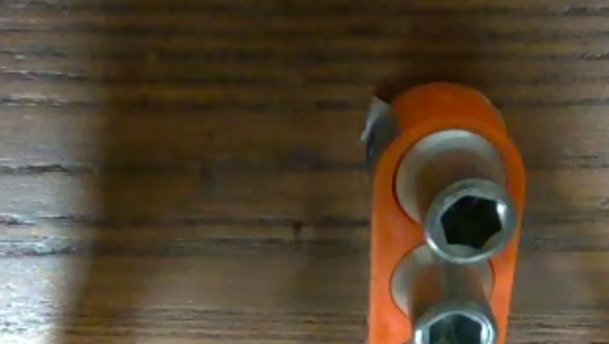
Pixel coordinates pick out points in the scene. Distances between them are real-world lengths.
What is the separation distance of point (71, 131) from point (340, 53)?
33 mm

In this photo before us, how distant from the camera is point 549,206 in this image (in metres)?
0.077

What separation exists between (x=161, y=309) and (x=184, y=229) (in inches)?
0.53

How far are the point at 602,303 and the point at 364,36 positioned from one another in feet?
0.161

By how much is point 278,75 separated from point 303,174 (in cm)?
1.2

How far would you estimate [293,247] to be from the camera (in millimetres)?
82

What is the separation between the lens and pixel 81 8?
7.3 centimetres

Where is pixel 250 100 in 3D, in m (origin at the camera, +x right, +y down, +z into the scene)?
(-0.006, -0.008, 0.075)

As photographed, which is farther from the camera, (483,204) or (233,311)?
(233,311)

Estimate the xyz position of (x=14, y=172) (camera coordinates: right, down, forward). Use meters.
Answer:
(-0.035, 0.000, 0.082)

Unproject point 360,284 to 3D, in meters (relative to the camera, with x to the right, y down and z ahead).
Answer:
(0.008, 0.015, 0.084)

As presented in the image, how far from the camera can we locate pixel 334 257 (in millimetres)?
82

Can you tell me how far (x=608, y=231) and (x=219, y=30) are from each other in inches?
2.12

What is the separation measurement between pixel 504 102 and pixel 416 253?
0.021 metres

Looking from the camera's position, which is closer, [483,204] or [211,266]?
[483,204]

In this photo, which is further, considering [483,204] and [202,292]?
[202,292]

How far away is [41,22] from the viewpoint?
7.4 centimetres

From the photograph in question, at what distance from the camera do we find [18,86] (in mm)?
77

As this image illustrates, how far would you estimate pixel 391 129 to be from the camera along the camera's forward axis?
0.219 ft

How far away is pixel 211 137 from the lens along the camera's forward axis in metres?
0.077

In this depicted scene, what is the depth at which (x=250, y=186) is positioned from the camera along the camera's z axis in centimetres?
7.9
